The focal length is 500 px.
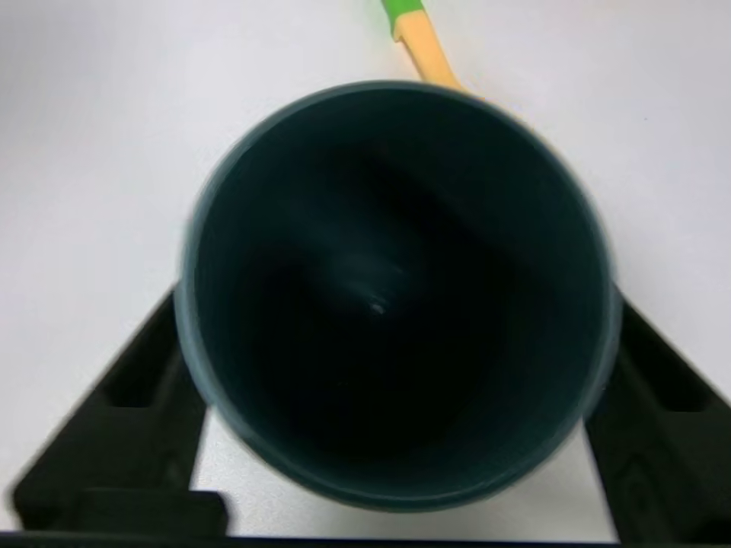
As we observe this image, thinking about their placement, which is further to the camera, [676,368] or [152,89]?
[152,89]

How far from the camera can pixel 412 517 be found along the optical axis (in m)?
0.180

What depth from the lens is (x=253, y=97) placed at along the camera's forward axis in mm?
223

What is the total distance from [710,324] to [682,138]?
0.323 ft

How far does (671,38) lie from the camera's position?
0.933ft

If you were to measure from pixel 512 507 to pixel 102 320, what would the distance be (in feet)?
0.554

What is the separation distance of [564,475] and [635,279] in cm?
9.4

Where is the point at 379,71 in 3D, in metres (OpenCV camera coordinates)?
(0.006, -0.097, 0.241)

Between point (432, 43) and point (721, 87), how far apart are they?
0.169m

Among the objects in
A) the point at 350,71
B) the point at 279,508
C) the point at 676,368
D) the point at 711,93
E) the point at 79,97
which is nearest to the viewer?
the point at 676,368

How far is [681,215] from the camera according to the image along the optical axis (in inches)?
9.65

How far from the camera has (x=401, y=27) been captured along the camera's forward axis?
0.233 m

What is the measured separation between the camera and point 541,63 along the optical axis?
0.263 m

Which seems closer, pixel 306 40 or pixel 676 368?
pixel 676 368

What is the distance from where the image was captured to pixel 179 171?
20.4cm

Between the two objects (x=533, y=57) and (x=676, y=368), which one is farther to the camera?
(x=533, y=57)

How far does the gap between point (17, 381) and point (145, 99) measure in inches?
4.94

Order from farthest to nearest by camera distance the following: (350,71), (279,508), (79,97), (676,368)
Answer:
1. (350,71)
2. (79,97)
3. (279,508)
4. (676,368)

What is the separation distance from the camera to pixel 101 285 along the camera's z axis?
0.602ft

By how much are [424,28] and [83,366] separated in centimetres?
20.3

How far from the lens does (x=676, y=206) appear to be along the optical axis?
0.246 meters

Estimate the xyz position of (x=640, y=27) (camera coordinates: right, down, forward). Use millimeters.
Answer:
(153, -137, 284)

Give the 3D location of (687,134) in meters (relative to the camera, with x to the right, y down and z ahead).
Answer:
(0.165, -0.072, 0.263)
